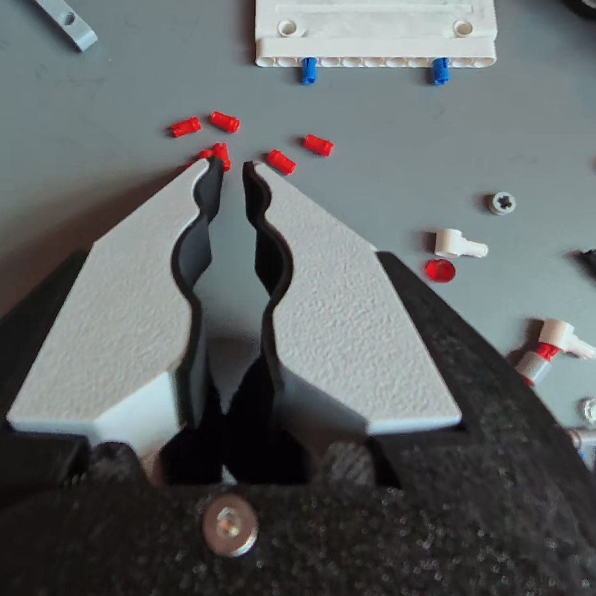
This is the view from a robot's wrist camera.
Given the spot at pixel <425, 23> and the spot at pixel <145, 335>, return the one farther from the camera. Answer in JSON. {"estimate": "spot at pixel <425, 23>"}
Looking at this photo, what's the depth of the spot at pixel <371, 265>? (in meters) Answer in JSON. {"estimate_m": 0.095}
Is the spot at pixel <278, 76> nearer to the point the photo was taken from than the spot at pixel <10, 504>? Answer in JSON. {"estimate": false}
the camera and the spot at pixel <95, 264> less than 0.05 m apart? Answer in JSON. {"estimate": false}
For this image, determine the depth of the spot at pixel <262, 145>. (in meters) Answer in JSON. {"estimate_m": 0.157}
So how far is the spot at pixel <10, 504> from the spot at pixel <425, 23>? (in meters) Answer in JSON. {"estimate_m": 0.182}
